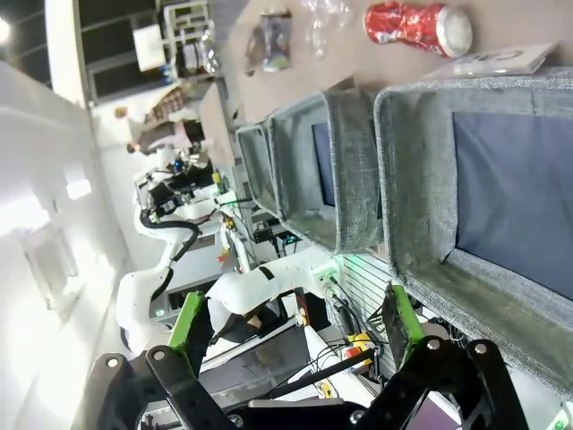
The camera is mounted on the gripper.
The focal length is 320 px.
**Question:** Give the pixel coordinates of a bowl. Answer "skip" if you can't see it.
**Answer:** skip

**Question:** Of the two, the spot at pixel 275,275 and the red can, which is closest to the camera? Answer "skip" if you can't see it.
**Answer:** red can

